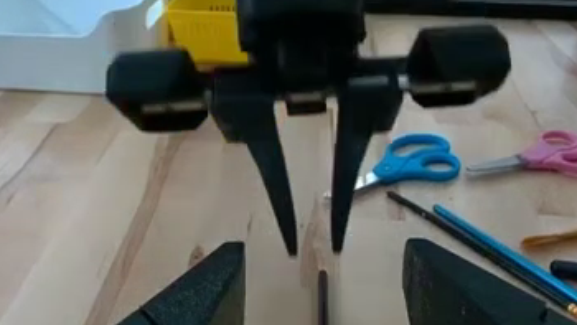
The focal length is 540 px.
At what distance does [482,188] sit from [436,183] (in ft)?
0.106

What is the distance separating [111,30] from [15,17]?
0.192 metres

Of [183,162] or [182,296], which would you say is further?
[183,162]

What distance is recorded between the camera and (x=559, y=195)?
0.380 m

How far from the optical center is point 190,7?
0.619m

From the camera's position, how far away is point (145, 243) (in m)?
0.325

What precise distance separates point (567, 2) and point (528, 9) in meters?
0.053

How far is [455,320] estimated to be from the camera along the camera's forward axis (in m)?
0.082

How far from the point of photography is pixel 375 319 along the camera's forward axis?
27.9 centimetres

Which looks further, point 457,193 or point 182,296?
point 457,193

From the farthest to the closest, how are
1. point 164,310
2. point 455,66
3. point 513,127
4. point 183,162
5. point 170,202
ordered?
point 513,127 > point 183,162 > point 170,202 > point 455,66 > point 164,310

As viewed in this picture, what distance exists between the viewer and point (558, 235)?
33.2 centimetres

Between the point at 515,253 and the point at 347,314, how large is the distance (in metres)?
0.113

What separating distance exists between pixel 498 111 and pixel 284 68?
0.312m

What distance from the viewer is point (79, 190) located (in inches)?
14.54

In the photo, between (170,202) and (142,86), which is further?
(170,202)

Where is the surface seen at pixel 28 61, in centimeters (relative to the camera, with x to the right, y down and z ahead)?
(-23.6, -9.1, 48.0)

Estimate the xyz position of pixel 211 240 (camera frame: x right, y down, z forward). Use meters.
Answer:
(-0.048, 0.048, 0.330)

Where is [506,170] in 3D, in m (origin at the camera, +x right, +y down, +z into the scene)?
(0.164, 0.006, 0.404)

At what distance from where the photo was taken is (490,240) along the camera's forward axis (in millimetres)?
327

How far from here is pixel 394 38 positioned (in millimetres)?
642

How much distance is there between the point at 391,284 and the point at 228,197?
128mm

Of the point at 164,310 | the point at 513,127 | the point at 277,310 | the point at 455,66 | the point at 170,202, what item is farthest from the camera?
the point at 513,127
